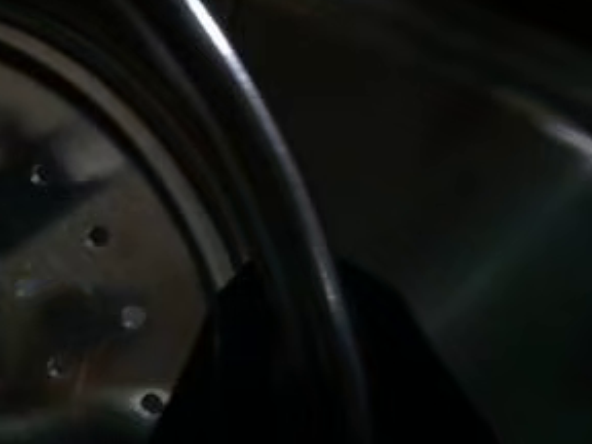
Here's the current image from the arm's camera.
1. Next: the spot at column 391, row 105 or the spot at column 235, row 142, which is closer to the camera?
Pretty sure it's the spot at column 235, row 142.
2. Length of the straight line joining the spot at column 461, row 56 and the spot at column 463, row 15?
Best guess: 0.017 metres.
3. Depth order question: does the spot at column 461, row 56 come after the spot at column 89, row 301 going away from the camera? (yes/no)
yes
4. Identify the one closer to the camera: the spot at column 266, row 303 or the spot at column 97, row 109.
It's the spot at column 266, row 303.
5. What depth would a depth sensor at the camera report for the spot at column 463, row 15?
It's roughly 0.337 metres from the lens.
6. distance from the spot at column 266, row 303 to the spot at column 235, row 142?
Straight line: 0.016 metres.
